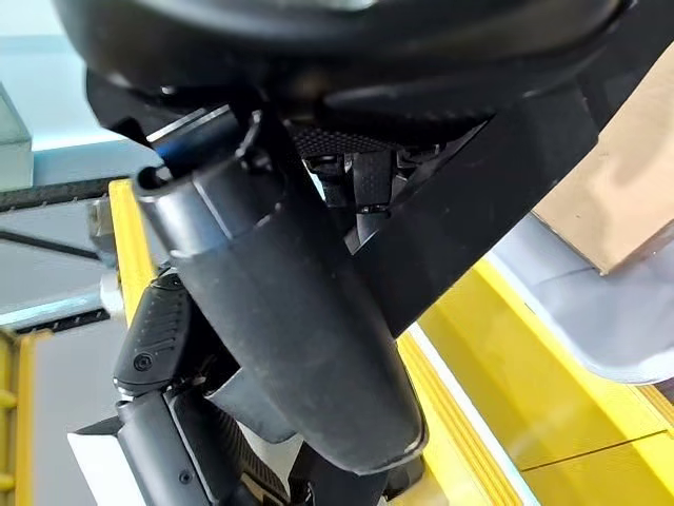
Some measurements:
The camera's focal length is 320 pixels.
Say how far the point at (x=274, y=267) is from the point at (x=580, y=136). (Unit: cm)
~9.2 centimetres
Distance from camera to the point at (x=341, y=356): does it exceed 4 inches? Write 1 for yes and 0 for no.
0
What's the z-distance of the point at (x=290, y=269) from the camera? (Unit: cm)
Maybe 6.2 centimetres.
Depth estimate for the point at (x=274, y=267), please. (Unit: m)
I'd estimate 0.061 metres.
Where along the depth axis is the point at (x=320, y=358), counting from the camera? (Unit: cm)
Its depth is about 6.8 centimetres.
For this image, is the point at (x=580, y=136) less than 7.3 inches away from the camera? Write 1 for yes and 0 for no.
1
